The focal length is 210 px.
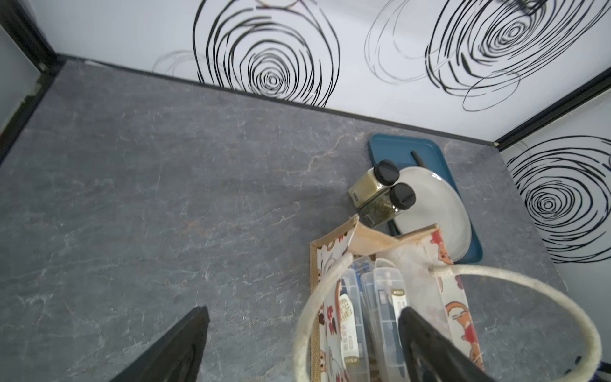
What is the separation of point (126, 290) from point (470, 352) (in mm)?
435

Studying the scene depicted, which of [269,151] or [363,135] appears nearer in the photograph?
[269,151]

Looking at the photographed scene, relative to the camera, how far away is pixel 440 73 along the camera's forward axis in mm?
505

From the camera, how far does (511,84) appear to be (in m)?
0.537

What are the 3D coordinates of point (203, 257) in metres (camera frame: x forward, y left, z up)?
(0.327, 0.153, -0.092)

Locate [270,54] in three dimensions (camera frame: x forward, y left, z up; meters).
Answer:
(0.457, 0.070, 0.278)

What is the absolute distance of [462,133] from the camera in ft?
2.199

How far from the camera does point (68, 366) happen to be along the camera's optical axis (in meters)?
0.245

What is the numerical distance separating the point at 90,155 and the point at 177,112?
15.2 centimetres

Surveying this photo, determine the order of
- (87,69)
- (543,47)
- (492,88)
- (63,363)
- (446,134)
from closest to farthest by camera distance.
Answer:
(63,363), (87,69), (543,47), (492,88), (446,134)

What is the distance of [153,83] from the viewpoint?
42.9 centimetres

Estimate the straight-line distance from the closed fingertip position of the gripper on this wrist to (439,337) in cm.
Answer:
5.2

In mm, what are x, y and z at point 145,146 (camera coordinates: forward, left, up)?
(372, 275, 76)

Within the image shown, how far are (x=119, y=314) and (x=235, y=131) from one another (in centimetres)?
32.5

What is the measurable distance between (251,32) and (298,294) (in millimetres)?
465

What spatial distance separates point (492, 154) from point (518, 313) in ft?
1.396

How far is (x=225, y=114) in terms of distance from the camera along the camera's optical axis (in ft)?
1.462

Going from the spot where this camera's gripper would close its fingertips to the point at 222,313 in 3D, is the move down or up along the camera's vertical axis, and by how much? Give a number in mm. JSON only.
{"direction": "down", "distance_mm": 110}

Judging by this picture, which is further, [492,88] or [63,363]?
[492,88]

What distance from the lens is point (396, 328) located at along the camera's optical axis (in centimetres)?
26.5

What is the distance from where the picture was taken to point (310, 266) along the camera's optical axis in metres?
0.359

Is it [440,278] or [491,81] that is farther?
[491,81]

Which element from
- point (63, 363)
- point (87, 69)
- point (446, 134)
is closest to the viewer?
point (63, 363)

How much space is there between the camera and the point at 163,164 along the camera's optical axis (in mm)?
368

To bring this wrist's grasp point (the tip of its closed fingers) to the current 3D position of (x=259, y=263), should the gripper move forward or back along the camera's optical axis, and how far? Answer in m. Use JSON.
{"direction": "forward", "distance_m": 0.248}

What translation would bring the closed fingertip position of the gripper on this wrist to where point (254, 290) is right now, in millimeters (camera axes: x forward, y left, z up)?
(231, 76, -88)

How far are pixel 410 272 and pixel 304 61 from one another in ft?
1.443
